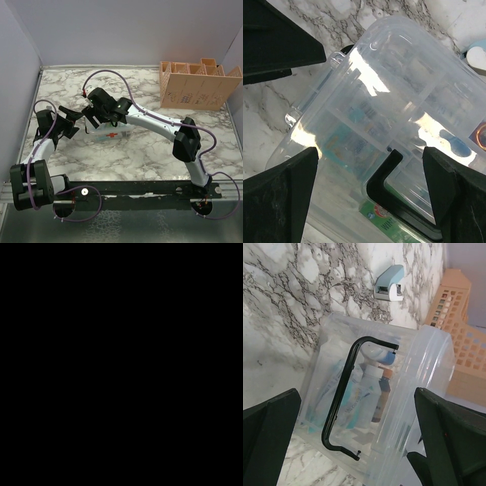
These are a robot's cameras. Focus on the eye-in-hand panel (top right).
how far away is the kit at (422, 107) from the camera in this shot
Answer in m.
0.154 metres from the camera.
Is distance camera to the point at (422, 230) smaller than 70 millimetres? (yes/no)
no
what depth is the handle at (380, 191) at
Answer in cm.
It's roughly 15.9 centimetres from the lens.
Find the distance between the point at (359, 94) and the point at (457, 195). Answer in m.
Looks like 0.094 metres.
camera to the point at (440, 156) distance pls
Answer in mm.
I'd say 117 millimetres.
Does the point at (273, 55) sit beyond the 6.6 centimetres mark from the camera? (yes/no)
yes
